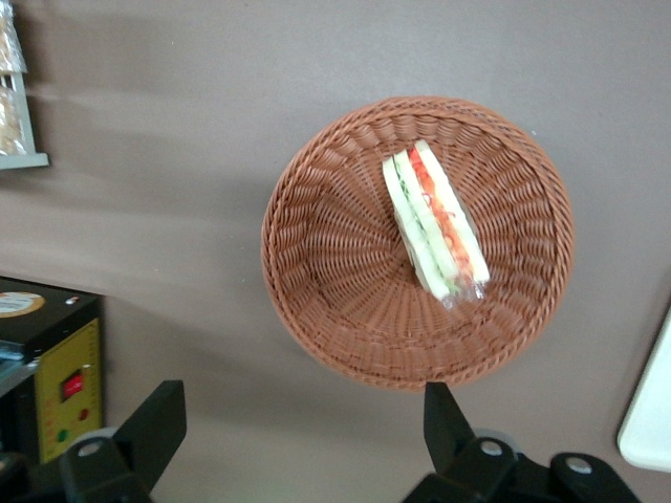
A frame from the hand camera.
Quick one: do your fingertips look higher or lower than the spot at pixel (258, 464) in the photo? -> In the photo, the fingertips appear higher than the spot at pixel (258, 464).
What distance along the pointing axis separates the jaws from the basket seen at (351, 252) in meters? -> Around 0.274 metres to go.
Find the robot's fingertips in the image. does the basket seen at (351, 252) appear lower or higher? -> In the image, the basket seen at (351, 252) appears higher than the robot's fingertips.
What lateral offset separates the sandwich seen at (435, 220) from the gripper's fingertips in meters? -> Maybe 0.094 metres to the right.
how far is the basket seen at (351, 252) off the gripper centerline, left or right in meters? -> It comes to 0.028 metres to the right.
